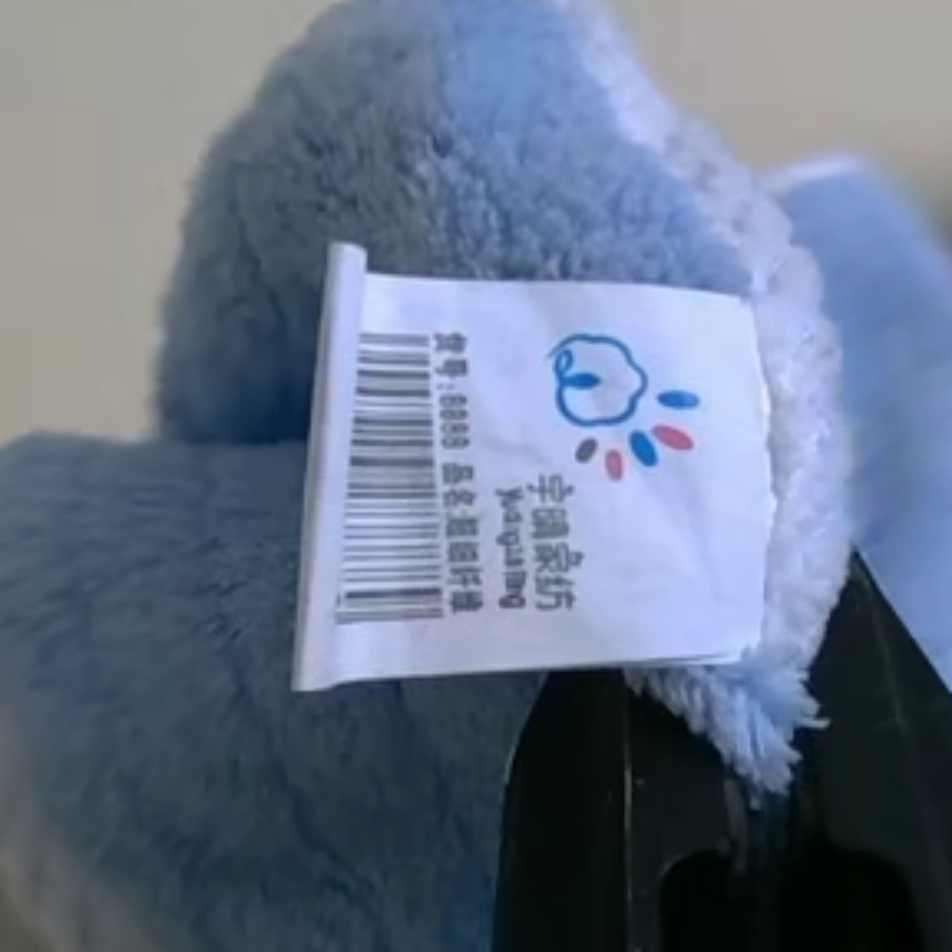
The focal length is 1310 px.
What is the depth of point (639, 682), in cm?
10.0
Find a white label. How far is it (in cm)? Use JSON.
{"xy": [533, 474], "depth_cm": 10.4}
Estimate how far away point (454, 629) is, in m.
0.096
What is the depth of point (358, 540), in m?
0.098
